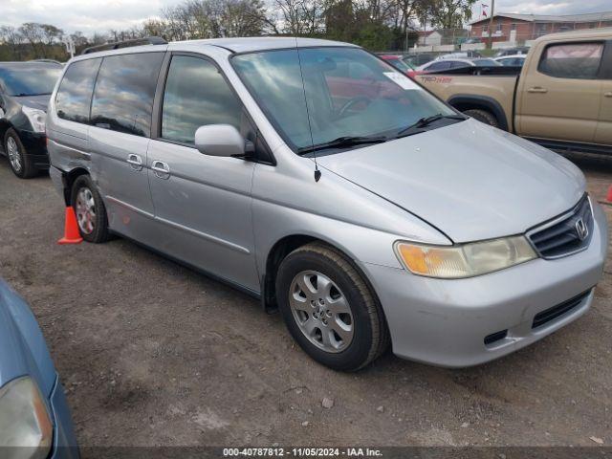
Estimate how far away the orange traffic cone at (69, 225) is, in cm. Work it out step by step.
Edge pixels: (70, 205), (70, 244)
Real size ≈ 37.5 cm
Size in the image = 244 − 205 = 39 px
Focal length ≈ 530 px
Distance = focal length × real size / size in the image = 530 × 37.5 / 39 = 509.6 cm
